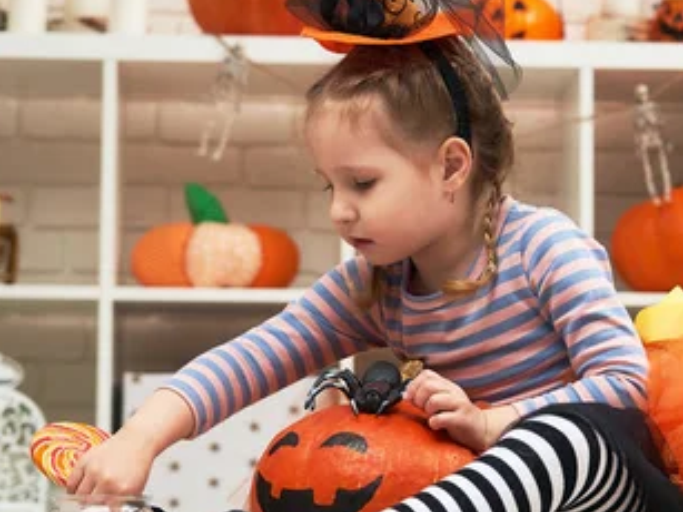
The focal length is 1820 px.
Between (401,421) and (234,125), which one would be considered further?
(234,125)

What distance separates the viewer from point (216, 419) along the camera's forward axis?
6.66 feet

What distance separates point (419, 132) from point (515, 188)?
1.75m

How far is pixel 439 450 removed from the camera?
1864 mm

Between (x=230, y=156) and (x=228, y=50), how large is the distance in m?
0.47

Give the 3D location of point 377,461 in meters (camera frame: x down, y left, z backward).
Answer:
(0.21, -0.04, -1.86)

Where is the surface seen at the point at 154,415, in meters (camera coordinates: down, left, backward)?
(0.17, 0.20, -1.95)

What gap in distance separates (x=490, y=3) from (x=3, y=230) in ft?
5.19

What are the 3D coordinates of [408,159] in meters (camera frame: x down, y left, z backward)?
(-0.10, -0.07, -1.94)

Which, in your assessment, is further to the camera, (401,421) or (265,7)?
(265,7)

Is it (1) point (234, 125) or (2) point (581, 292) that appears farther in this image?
(1) point (234, 125)

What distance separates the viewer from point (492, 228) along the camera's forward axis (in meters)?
2.03

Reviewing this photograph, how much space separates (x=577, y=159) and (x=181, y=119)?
849 mm

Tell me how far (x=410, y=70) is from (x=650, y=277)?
1503 millimetres

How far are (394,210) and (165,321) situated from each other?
1.75 m

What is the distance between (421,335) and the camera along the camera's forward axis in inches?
80.8

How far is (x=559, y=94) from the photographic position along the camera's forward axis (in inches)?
141

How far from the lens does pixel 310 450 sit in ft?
6.26

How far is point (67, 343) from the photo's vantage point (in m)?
3.69

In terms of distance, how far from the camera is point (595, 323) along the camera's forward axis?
74.7 inches

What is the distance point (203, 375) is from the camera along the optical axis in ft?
6.67
